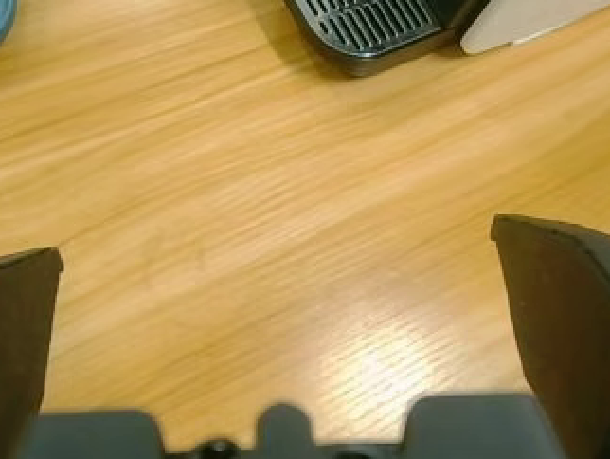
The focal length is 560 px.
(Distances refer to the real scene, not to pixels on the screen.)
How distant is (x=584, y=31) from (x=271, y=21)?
0.218 metres

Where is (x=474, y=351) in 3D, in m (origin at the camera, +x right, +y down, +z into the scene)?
(0.092, 0.067, 0.308)

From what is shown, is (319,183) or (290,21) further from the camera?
(290,21)

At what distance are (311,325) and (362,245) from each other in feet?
0.179

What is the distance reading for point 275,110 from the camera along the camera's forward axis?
12.84 inches

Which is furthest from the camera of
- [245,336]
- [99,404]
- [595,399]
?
[245,336]

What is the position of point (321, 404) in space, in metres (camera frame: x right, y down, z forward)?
(0.008, 0.088, 0.276)

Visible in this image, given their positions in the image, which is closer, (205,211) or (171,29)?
(205,211)

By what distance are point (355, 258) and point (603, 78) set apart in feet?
0.735

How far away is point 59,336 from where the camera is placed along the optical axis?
0.255 m

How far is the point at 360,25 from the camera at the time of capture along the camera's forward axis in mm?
329

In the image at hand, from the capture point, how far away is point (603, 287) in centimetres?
8.6

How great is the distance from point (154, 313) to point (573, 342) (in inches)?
8.43

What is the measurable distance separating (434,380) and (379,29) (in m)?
0.196

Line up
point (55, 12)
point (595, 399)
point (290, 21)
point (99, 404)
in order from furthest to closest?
1. point (290, 21)
2. point (55, 12)
3. point (99, 404)
4. point (595, 399)

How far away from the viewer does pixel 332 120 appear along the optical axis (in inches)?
13.15

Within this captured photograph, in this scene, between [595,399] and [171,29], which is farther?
[171,29]

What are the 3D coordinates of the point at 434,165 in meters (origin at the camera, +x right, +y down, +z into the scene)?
(0.076, -0.036, 0.342)

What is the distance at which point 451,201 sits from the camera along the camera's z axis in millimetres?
336

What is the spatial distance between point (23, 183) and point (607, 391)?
270mm

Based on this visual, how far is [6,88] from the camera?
28.8 cm

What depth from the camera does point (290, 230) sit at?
0.304 m

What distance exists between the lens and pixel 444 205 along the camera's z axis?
33.4cm
